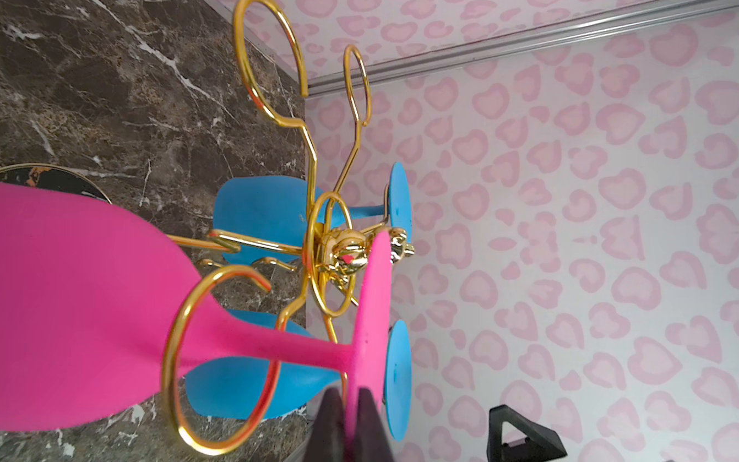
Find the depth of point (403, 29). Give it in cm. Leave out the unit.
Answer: 70.2
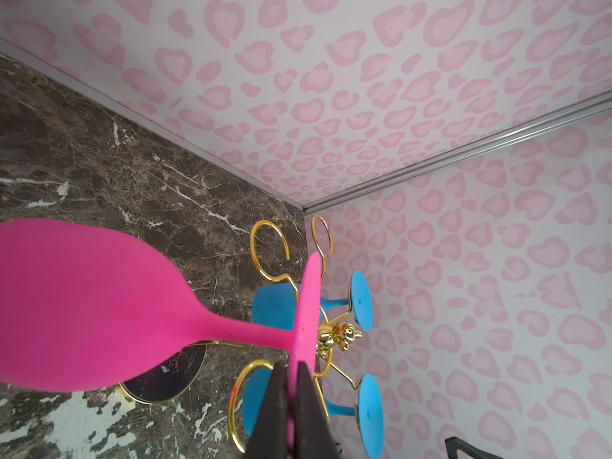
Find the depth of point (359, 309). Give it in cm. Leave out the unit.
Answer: 34.5
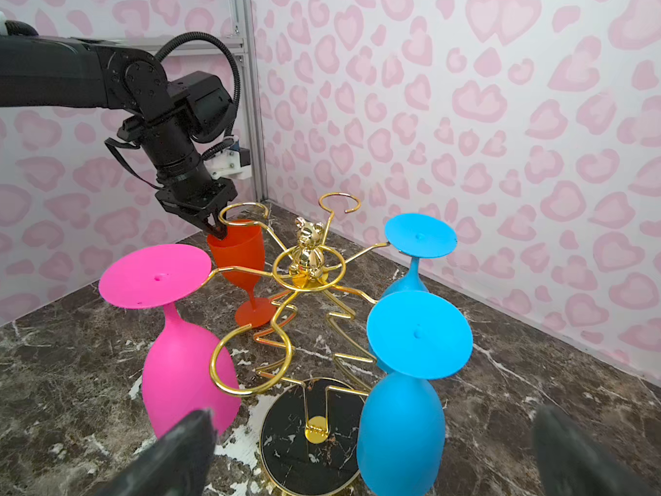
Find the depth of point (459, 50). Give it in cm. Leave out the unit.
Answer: 56.2
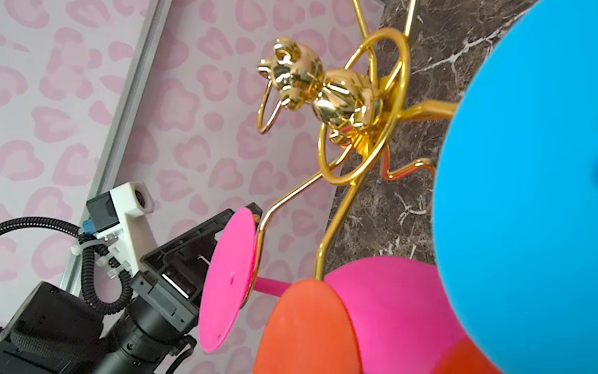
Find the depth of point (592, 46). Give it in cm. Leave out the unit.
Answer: 6.7
